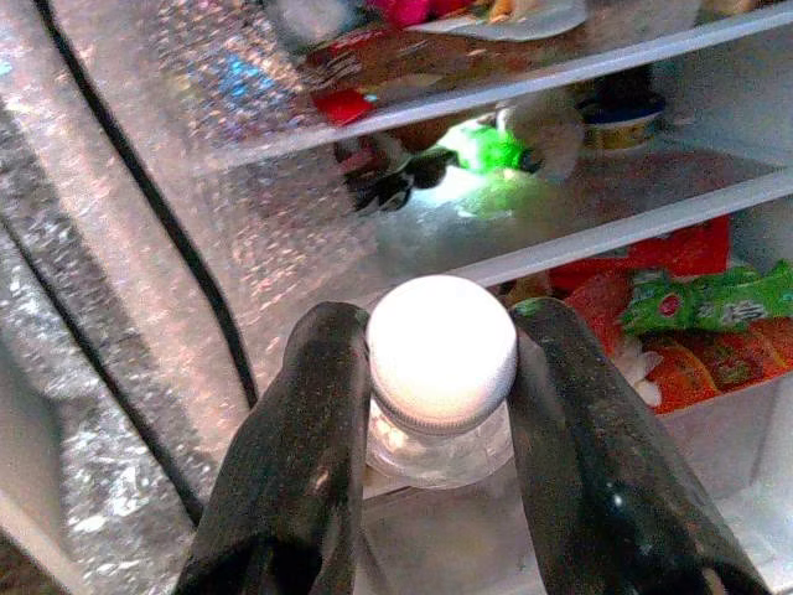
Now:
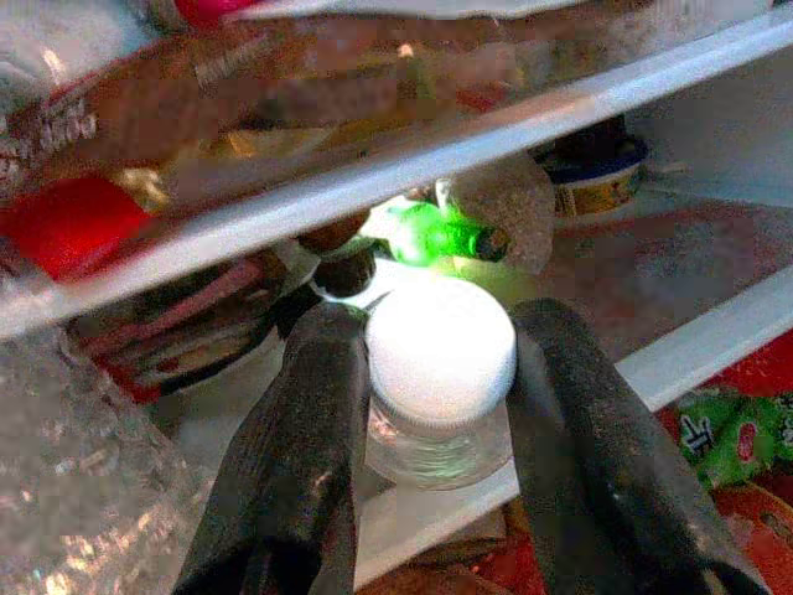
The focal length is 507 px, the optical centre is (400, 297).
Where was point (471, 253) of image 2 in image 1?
[516, 165]
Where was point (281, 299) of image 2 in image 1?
[383, 179]
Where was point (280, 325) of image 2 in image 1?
[380, 196]
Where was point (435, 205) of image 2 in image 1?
[496, 129]
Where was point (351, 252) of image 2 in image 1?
[430, 157]
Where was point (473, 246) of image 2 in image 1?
[518, 160]
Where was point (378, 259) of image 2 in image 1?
[449, 166]
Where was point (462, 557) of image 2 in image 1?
hidden
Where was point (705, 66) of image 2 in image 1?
[631, 60]
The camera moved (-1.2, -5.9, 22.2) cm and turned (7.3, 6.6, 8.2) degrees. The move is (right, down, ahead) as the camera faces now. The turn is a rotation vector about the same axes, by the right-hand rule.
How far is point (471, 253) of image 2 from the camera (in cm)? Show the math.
Same point in image 1: (516, 165)
Lens distortion: small
With the camera's turn undone = (516, 165) rotated by (-7.3, -6.6, -8.2) degrees = (439, 223)
Disparity in x = 439 - 471 = -32 px
Pixels from centre = 439 - 400 = 39 px
Depth = (focal length * move right - pixels from centre * move ahead) / disparity = (507 * (-1.2) - 39 * 22.2) / (-32) = (-608.4 - 865.8) / (-32) = -1474.2 / (-32) = 46.1 cm
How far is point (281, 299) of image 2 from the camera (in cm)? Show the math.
Same point in image 1: (383, 179)
Lens distortion: small
With the camera's turn undone = (383, 179) rotated by (-7.3, -6.6, -8.2) degrees = (313, 252)
Disparity in y = 252 - 299 = -47 px
Pixels from centre = 252 - 297 = -45 px
Depth = (focal length * move down - pixels from centre * move ahead) / disparity = (507 * (-5.9) - (-45) * 22.2) / (-47) = (-2991.3 - (-999)) / (-47) = -1992.3 / (-47) = 42.4 cm
